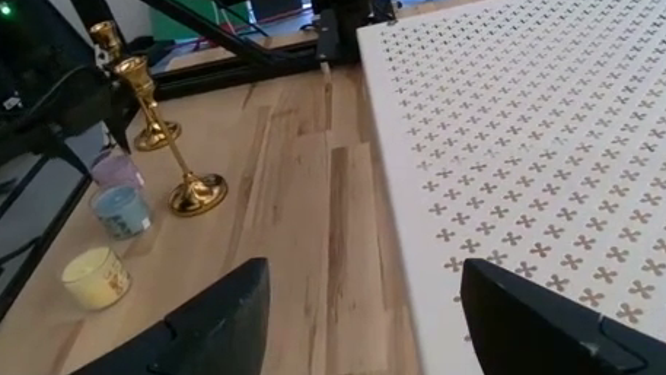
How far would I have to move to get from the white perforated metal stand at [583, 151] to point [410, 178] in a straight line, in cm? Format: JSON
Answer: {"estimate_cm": 7.8}
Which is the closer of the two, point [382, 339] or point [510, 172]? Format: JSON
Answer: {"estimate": "point [510, 172]"}
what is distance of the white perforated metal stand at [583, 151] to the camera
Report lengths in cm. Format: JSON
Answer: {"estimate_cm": 21.4}
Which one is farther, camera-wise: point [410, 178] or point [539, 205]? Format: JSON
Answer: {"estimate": "point [410, 178]"}
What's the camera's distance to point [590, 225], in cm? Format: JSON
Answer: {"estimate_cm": 17.9}
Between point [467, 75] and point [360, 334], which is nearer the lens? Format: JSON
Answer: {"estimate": "point [467, 75]"}
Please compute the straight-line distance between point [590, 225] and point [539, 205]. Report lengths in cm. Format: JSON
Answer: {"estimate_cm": 2.1}
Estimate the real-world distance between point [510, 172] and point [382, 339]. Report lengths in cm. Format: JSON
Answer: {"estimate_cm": 17.6}
